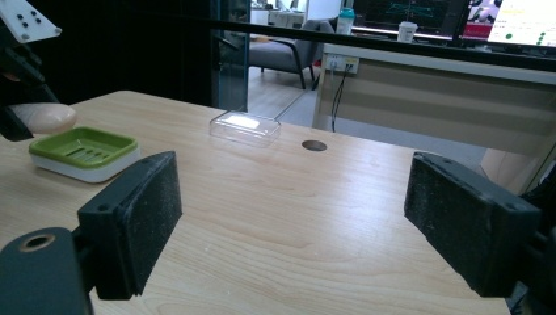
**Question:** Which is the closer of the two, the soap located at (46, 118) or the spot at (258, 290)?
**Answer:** the spot at (258, 290)

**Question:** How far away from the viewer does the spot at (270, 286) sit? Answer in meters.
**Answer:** 0.263 m

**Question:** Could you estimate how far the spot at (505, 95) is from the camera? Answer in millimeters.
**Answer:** 1117 mm

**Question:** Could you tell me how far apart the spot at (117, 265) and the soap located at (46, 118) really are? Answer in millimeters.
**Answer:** 348 mm

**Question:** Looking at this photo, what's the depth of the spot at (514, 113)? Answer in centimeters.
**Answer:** 114.3 cm

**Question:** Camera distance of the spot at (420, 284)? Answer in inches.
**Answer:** 11.0 in

